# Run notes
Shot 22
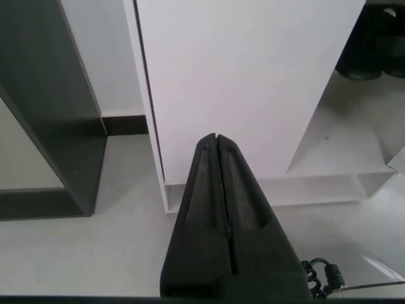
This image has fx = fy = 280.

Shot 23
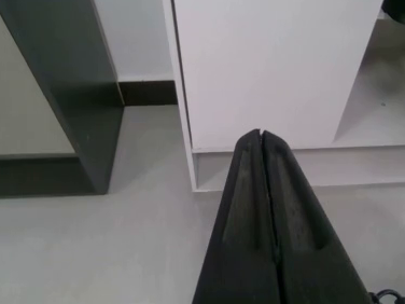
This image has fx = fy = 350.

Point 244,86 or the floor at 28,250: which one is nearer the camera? Point 244,86.
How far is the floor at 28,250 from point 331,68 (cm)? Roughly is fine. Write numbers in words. Fifty-eight centimetres.
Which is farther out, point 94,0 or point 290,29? Point 94,0.
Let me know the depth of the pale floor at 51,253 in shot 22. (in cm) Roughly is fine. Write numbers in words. Fifty-seven centimetres.
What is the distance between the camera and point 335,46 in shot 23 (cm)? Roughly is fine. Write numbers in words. Forty-three centimetres.
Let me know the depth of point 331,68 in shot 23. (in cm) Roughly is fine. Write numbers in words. Forty-five centimetres.
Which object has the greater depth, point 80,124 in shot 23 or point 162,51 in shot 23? Point 162,51 in shot 23.
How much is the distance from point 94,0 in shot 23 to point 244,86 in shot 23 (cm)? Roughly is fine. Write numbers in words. Thirty-seven centimetres.
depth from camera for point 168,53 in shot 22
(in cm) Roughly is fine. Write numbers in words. Thirty-two centimetres.
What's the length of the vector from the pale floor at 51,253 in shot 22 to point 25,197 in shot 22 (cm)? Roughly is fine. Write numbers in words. Fifteen centimetres.
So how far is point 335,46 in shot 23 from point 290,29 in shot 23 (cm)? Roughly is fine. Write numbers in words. Seven centimetres.
